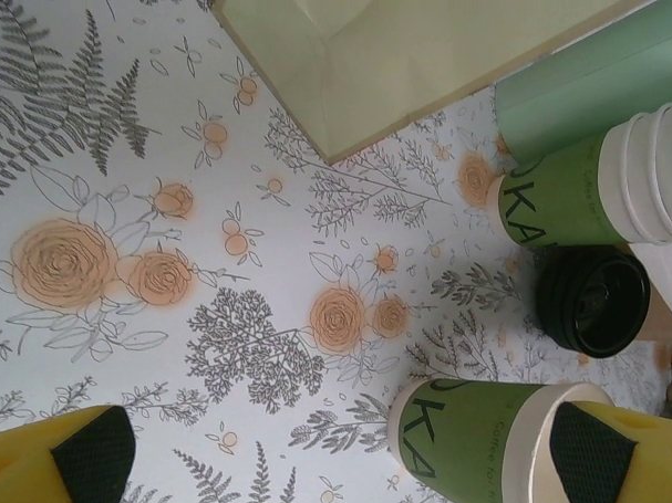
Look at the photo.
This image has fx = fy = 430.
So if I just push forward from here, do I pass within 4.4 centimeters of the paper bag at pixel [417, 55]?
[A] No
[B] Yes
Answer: [A] No
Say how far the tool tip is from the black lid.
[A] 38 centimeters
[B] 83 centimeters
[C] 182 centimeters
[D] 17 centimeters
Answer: [A] 38 centimeters
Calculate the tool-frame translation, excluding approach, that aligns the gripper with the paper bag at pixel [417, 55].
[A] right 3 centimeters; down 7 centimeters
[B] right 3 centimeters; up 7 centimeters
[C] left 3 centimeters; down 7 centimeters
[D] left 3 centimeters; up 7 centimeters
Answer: [B] right 3 centimeters; up 7 centimeters
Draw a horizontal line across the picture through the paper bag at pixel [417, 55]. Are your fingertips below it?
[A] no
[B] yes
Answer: [B] yes
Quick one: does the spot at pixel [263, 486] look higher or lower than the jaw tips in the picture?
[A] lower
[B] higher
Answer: [A] lower
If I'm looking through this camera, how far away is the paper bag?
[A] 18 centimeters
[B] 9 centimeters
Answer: [A] 18 centimeters
